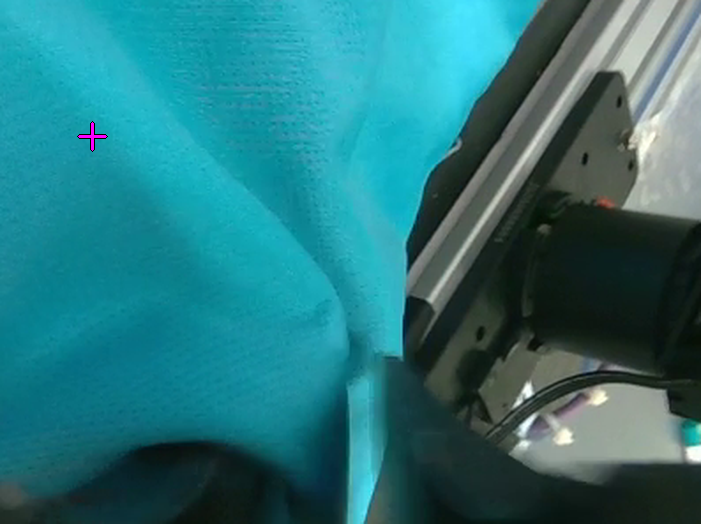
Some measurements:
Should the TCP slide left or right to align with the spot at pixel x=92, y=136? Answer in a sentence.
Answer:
The spot at pixel x=92, y=136 lies to the gripper's left.
